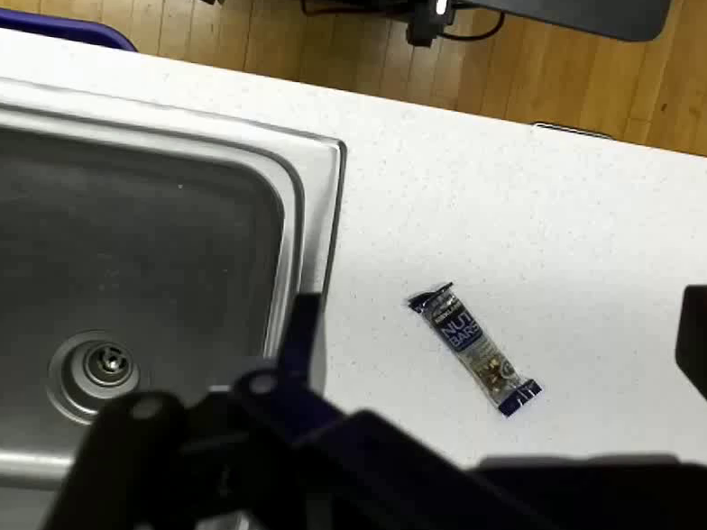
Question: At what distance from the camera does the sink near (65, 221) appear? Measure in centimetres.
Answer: Maybe 71.5 centimetres.

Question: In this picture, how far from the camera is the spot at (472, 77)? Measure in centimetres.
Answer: The depth is 142.9 centimetres.

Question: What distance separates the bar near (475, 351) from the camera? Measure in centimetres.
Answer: 65.0 centimetres, roughly.

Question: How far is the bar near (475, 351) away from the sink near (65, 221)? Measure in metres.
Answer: Close to 0.453 metres.

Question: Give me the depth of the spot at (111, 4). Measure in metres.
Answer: 1.334 metres.

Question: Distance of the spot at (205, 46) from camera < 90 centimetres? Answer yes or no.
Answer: no

